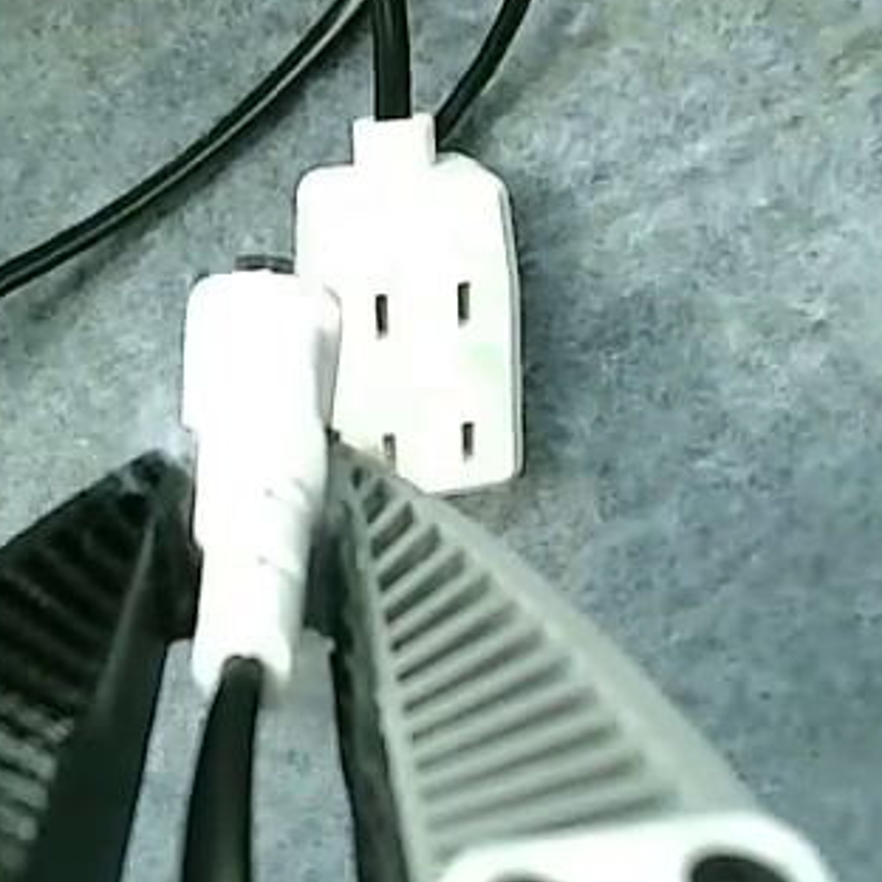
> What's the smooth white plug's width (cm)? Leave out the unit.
1.3
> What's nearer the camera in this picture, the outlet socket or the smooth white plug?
smooth white plug
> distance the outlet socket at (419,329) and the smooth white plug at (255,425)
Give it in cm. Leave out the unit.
6.4
